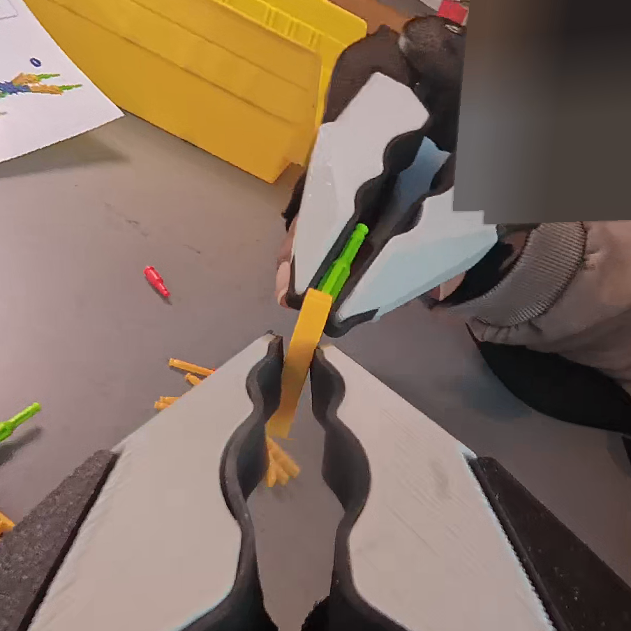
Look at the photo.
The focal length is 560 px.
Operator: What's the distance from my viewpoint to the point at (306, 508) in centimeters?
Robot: 23.3
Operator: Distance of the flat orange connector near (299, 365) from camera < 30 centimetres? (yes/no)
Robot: Yes
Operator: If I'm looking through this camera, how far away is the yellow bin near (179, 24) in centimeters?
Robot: 42.3
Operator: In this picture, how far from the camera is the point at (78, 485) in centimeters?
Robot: 8.5
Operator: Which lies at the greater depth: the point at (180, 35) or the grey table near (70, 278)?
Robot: point at (180, 35)
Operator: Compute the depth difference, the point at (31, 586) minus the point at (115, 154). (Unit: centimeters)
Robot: -34.5
